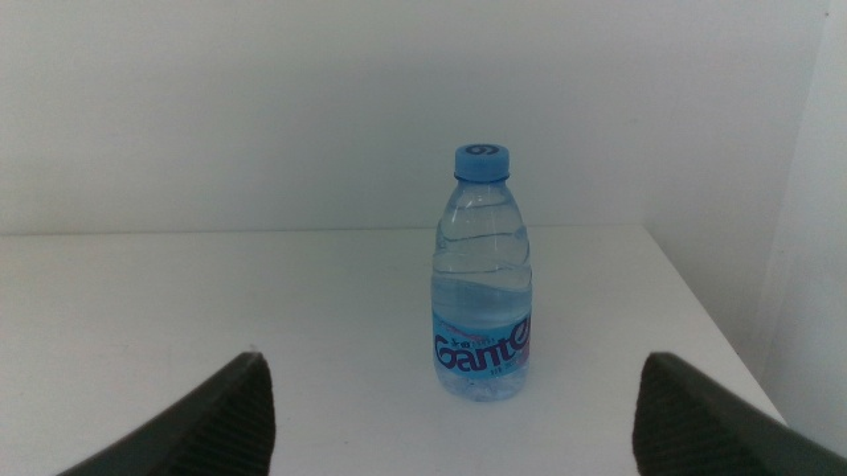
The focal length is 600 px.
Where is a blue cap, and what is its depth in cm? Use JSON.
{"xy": [481, 158], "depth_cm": 33.7}
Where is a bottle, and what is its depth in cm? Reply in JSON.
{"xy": [481, 258], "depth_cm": 35.4}
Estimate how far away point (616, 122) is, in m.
0.605
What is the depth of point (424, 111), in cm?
60.5
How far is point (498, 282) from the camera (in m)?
0.359
